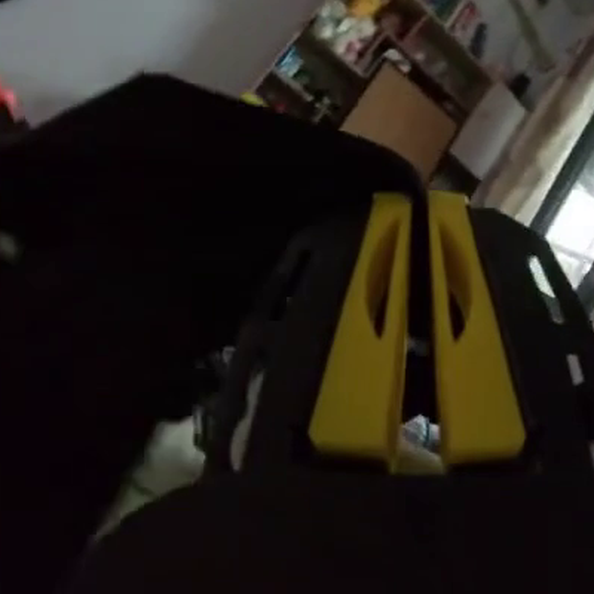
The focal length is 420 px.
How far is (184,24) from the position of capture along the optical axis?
6.230ft

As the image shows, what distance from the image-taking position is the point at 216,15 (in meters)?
1.90

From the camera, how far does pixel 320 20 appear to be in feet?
5.92

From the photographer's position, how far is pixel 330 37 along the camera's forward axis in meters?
1.85

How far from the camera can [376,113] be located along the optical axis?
2.03 metres

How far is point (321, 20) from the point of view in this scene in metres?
1.81

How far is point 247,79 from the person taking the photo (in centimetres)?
208.6
